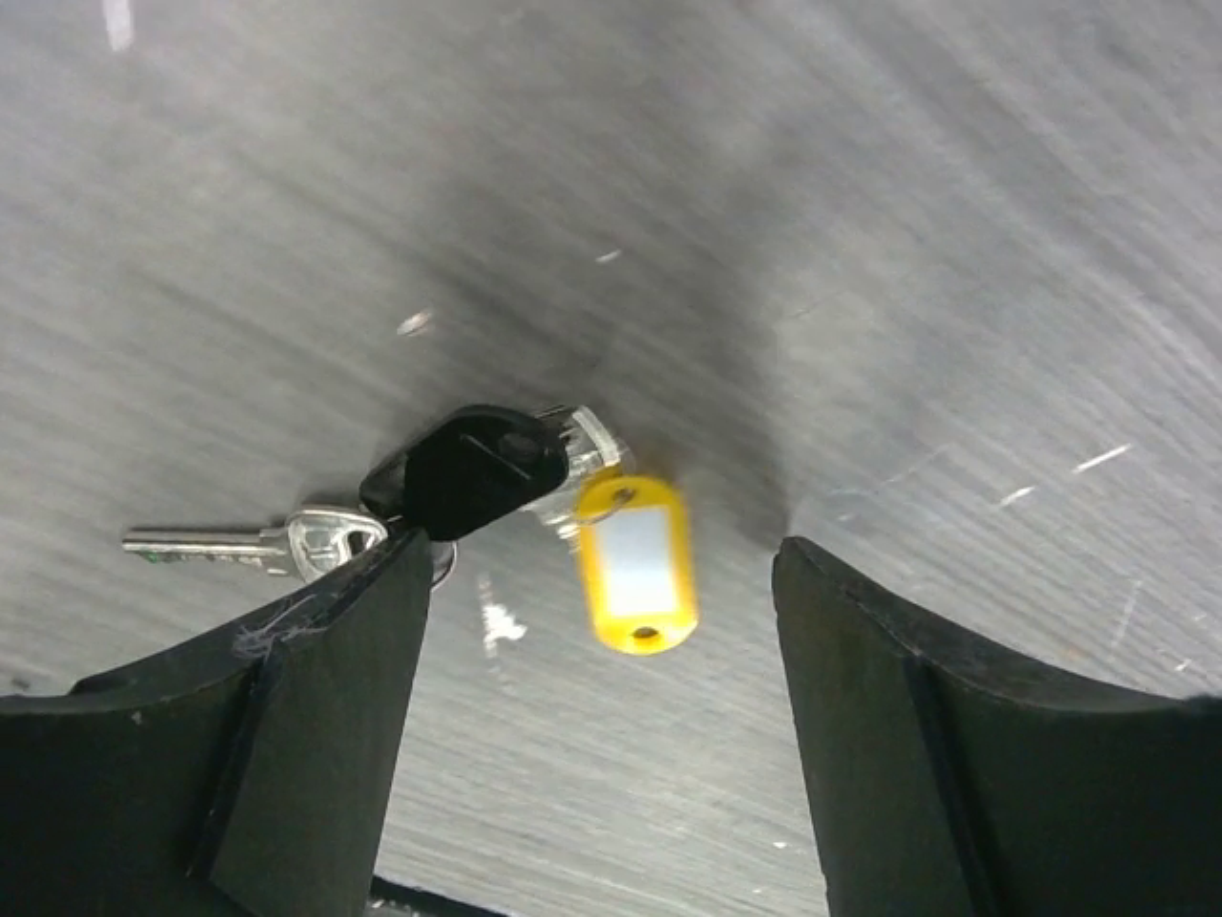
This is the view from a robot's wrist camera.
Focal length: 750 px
Suppose the bare silver blade near (220, 547) stays put and the yellow-tagged key near (634, 562) is blown away from it. Would the yellow-tagged key near (634, 562) drift to the right in the photo?
[A] yes [B] no
A
Which side of the black-tagged key near (474, 465) is the inner side, facing the bare silver blade near (220, 547), in the image, right or left?
[A] left [B] right
A
